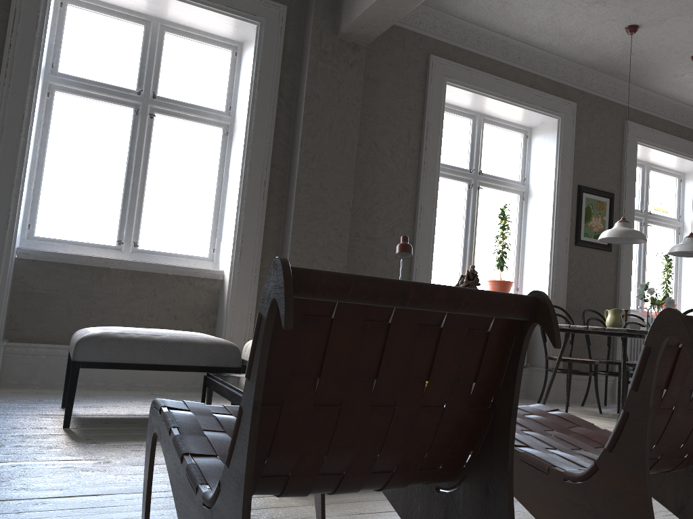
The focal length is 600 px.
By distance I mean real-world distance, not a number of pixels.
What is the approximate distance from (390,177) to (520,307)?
4.04 meters

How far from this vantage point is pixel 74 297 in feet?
13.3

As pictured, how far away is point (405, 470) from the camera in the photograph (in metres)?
1.13

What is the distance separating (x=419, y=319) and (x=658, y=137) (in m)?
6.56

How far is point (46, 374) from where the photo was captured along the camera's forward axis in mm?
3938

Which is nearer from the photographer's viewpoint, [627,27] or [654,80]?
[627,27]

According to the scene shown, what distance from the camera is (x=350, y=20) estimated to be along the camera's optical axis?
4388 millimetres

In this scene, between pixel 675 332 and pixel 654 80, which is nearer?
pixel 675 332

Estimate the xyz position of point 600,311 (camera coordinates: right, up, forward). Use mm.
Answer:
(2325, -534, 6106)

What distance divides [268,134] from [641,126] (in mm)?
4220

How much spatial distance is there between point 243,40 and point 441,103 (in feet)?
5.71

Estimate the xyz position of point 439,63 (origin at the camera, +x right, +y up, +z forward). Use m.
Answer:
(0.59, 1.72, 5.26)

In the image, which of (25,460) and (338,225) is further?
(338,225)

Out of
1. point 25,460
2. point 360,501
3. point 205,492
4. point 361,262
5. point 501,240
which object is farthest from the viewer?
point 501,240

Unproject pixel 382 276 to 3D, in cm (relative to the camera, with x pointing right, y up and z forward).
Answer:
(8, -14, 493)

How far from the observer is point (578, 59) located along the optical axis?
228 inches

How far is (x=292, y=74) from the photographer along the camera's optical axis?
464cm

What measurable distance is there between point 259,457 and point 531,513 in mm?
858

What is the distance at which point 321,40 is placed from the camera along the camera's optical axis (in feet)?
14.9

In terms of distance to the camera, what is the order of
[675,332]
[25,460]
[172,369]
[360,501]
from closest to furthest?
[675,332], [360,501], [25,460], [172,369]

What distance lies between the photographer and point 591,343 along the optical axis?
602cm

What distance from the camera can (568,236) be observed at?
19.4 feet

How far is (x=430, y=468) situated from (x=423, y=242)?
13.1ft
